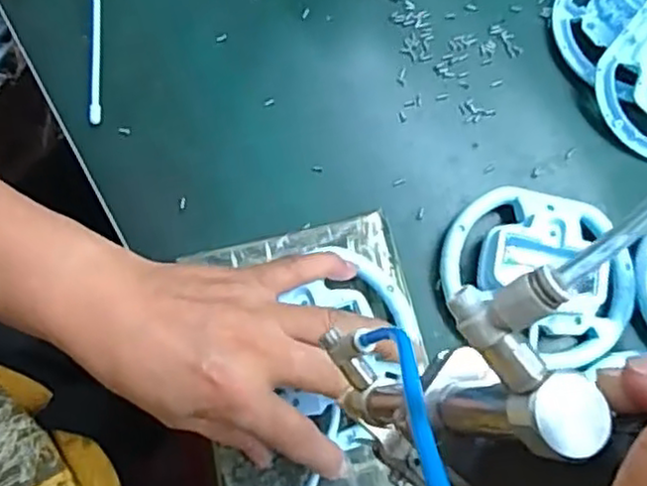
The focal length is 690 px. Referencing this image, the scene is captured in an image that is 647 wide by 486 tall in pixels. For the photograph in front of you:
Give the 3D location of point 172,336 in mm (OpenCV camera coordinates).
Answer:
(-69, 41, 307)

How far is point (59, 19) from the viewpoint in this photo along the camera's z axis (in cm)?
42.8

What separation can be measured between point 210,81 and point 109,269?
173 millimetres

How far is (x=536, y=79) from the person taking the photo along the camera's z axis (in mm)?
452

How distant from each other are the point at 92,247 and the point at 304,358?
0.111 metres

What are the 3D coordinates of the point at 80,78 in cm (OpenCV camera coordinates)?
(-15.7, -10.6, 42.1)

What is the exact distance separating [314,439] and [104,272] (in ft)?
0.406

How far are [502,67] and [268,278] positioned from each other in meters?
0.223

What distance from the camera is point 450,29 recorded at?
0.457 m

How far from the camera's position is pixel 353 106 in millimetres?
436

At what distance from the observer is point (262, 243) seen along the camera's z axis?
38.9 centimetres

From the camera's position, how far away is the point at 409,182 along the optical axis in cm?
43.0

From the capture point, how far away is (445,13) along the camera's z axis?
0.460m

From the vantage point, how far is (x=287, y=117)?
0.434m

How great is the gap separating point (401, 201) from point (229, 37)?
0.156 m

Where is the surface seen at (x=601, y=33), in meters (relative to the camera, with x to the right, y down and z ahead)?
(0.175, -0.135, 0.456)

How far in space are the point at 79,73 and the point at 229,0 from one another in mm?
113

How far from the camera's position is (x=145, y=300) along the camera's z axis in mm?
310
